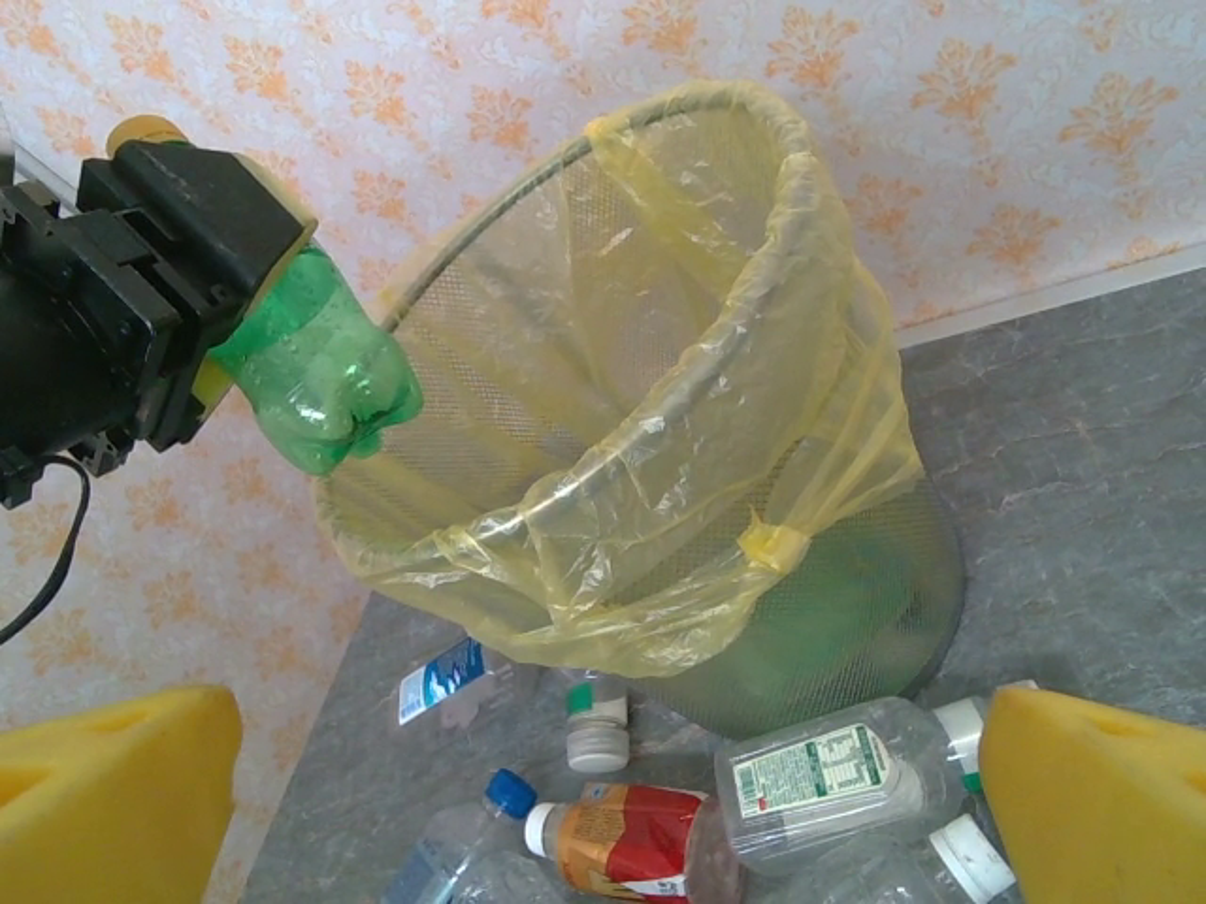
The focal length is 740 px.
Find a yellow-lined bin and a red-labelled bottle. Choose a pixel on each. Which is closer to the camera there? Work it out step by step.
Yellow-lined bin: at (830, 377), depth ≈ 25.0 cm
Red-labelled bottle: at (632, 840), depth ≈ 38.8 cm
Comparison: 25.0 < 38.8
Closer: yellow-lined bin
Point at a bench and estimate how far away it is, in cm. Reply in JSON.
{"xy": [1112, 434], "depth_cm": 42.8}
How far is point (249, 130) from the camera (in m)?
0.594
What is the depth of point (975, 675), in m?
0.393
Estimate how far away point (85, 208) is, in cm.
23.1
